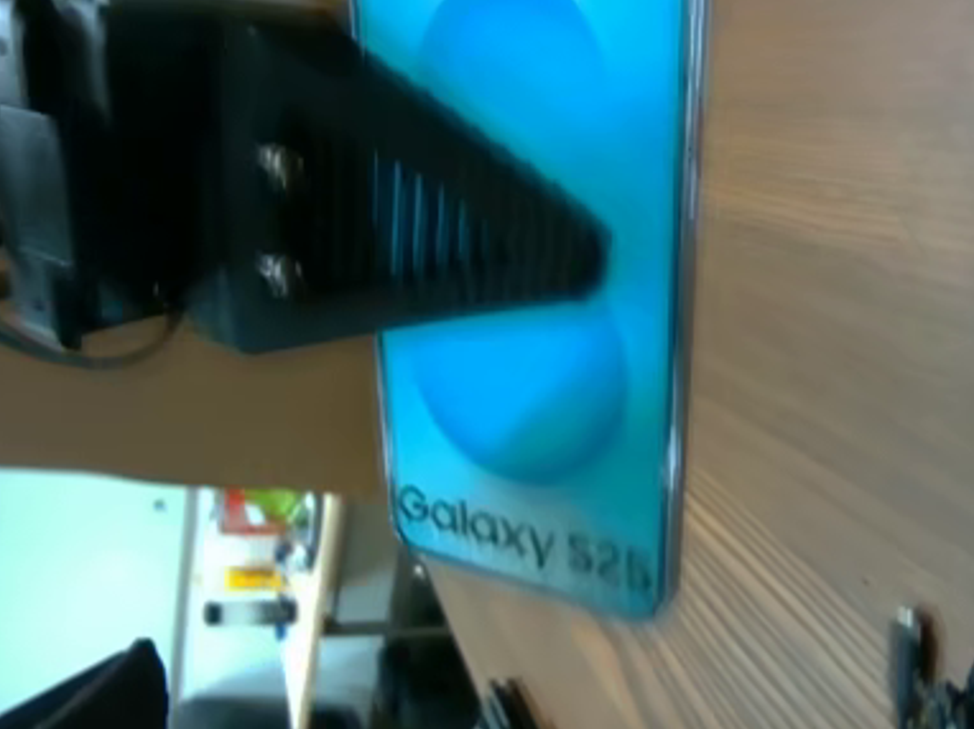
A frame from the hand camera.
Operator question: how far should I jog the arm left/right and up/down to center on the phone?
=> 3 millimetres left and 69 millimetres up.
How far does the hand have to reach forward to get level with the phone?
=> 80 millimetres.
